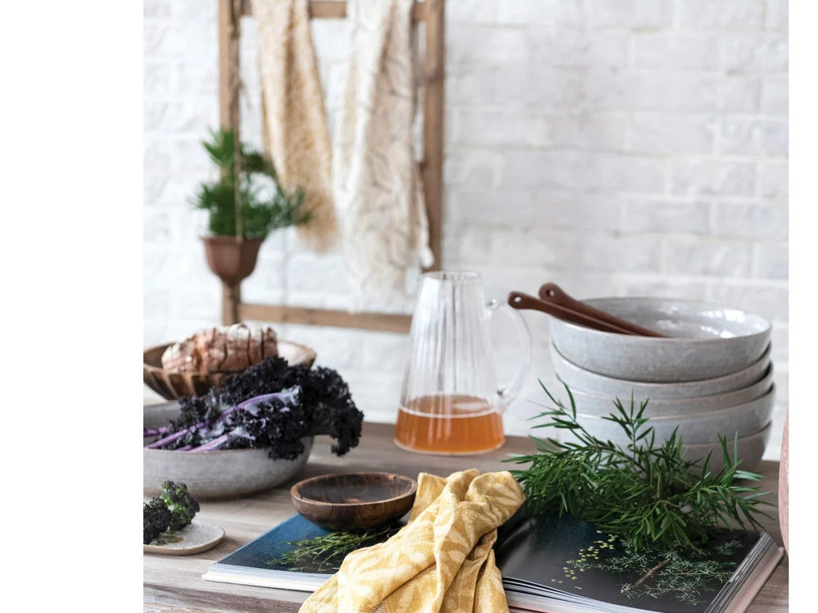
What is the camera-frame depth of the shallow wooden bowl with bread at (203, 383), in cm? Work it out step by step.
Edges: (142, 367), (315, 362)
True span parallel to the image plane ≈ 19.9 cm
Span in the image = √((315 − 142)² + (367 − 362)²) = 173 px
Focal length ≈ 1040 px
Depth = focal length × true span ÷ span in the image = 1040 × 19.9 ÷ 173 = 119.6 cm
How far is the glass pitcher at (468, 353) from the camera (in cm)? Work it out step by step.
Edges: (475, 272), (446, 454)
True span parallel to the image plane ≈ 20.8 cm
Span in the image = √((475 − 446)² + (454 − 272)²) = 184 px
Depth = focal length × true span ÷ span in the image = 1040 × 20.8 ÷ 184 = 117.6 cm
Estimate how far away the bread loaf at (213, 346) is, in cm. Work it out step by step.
Edges: (161, 359), (277, 341)
True span parallel to the image plane ≈ 13.6 cm
Span in the image = √((277 − 161)² + (359 − 341)²) = 117 px
Depth = focal length × true span ÷ span in the image = 1040 × 13.6 ÷ 117 = 120.9 cm
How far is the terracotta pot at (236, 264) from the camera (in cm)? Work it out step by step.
Edges: (202, 241), (263, 241)
True span parallel to the image plane ≈ 13.1 cm
Span in the image = 263 − 202 = 61 px
Depth = focal length × true span ÷ span in the image = 1040 × 13.1 ÷ 61 = 223.3 cm
